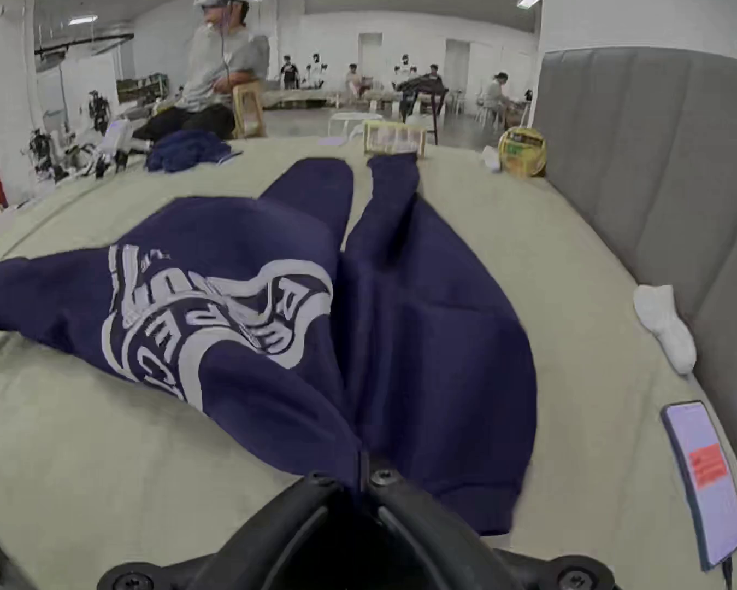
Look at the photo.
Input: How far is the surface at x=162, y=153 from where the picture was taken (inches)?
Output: About 26.9 inches.
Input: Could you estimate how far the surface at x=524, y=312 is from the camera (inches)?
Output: About 11.0 inches.
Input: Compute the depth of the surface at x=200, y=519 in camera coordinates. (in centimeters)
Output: About 12.3 centimeters.
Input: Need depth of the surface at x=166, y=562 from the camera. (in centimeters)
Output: About 9.8 centimeters.
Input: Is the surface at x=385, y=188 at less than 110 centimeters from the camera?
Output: Yep.
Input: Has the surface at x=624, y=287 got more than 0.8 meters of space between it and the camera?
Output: Nope.
